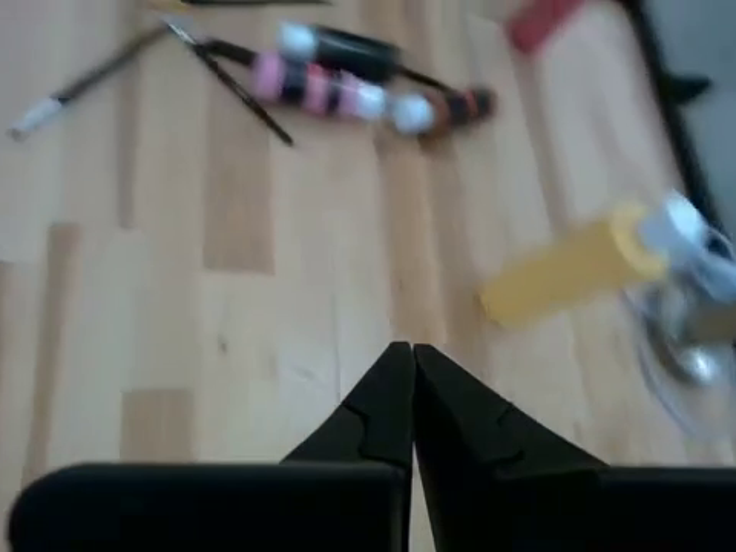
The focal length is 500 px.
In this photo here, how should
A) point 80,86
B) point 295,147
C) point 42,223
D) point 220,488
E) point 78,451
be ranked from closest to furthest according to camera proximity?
point 220,488 → point 78,451 → point 42,223 → point 80,86 → point 295,147

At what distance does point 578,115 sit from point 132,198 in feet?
1.508

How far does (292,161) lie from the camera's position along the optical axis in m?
0.374

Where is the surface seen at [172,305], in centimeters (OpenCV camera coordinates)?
(-12.0, 1.8, 30.5)

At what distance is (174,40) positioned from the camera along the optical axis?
36.4cm

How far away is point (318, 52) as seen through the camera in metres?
0.384

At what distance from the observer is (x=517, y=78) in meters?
0.518

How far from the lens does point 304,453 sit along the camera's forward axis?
0.203 ft

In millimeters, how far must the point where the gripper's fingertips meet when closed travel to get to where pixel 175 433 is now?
224

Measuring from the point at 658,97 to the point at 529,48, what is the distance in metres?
0.211

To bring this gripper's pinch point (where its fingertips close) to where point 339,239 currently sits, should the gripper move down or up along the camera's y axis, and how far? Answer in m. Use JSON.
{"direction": "up", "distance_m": 0.045}

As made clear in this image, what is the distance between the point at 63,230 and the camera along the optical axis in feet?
0.960

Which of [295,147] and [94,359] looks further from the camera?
[295,147]

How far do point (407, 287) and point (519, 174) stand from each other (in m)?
0.181

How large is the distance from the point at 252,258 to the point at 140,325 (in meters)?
0.082

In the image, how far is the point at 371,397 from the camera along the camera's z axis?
0.077 m

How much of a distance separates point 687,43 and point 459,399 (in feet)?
2.551

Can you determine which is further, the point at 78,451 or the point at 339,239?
the point at 339,239

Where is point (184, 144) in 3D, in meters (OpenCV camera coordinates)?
(-0.126, -0.090, 0.342)

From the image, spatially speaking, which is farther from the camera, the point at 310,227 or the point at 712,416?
the point at 712,416

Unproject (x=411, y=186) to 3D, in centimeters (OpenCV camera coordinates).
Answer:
(3.6, -7.4, 41.4)

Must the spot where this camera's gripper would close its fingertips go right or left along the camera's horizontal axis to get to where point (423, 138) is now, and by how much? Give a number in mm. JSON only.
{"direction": "right", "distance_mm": 39}

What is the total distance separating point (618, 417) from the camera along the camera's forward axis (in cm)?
42.8

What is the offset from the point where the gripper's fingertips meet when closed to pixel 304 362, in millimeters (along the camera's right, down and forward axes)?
(-52, 38, 220)

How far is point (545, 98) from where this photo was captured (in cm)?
52.8

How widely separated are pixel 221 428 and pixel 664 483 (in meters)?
0.291

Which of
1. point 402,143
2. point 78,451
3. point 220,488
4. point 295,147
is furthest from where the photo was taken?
point 402,143
